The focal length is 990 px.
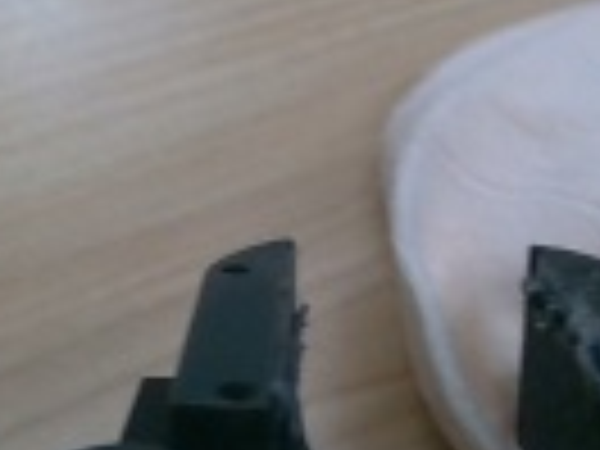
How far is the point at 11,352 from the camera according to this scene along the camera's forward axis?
12.1 centimetres

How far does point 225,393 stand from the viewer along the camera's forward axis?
0.252 ft

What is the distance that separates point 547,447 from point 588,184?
0.163 ft

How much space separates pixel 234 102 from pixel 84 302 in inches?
1.66

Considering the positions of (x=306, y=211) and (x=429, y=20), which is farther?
(x=429, y=20)

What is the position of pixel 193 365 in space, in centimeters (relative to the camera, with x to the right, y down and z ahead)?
(-0.9, 1.2, 8.0)

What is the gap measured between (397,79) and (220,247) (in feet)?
0.15

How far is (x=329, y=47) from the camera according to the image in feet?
0.53

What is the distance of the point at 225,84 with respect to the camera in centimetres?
15.5

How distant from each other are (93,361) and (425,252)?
0.04 metres

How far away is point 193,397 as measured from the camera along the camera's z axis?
7.5 centimetres

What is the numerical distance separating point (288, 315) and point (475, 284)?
3.6 cm

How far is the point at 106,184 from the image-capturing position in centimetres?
13.9

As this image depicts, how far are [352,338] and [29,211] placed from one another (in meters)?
0.05

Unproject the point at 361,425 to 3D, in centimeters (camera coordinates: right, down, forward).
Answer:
(0.8, 2.5, 12.1)

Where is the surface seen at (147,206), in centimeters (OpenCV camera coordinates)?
(-2.1, -0.2, 13.8)

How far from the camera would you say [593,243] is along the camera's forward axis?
12.5 centimetres

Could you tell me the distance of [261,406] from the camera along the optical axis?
0.07 meters

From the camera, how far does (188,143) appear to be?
14.6 centimetres
